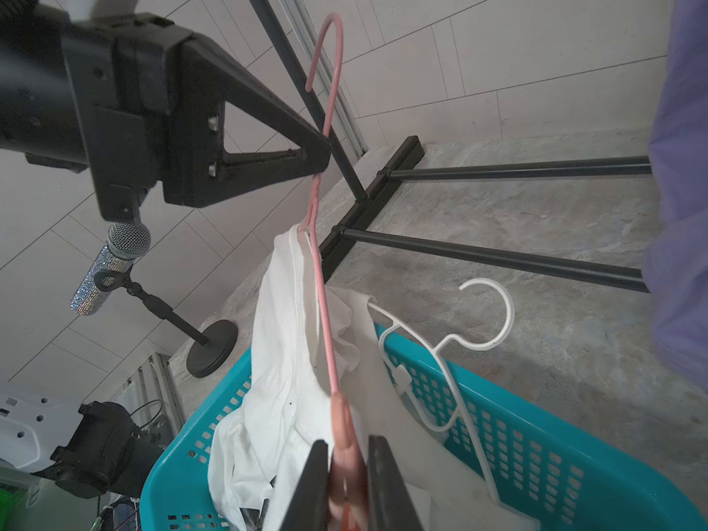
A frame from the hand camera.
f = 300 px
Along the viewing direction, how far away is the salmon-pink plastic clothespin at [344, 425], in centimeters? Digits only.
8.6
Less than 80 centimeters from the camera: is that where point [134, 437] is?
yes
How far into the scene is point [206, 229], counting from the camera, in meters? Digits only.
0.697
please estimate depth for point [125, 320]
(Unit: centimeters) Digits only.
63.3
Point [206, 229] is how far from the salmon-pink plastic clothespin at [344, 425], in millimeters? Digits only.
712
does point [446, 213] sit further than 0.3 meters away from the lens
yes
